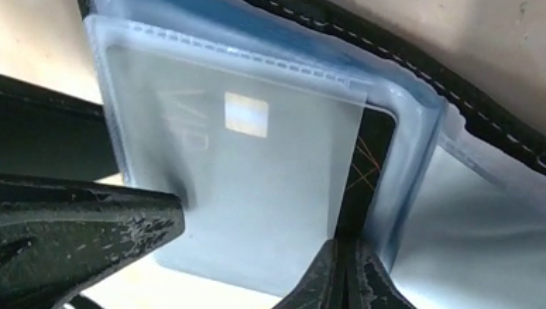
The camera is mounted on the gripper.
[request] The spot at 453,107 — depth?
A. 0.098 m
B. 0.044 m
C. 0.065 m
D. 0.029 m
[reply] A
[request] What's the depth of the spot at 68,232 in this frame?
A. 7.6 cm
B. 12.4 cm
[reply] B
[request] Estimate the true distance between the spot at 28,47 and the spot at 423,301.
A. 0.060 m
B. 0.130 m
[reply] B
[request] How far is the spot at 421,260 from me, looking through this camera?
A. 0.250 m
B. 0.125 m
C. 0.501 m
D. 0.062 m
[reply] B
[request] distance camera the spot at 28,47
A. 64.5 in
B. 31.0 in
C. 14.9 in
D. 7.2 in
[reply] D
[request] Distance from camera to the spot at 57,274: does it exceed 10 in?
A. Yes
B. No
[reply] B
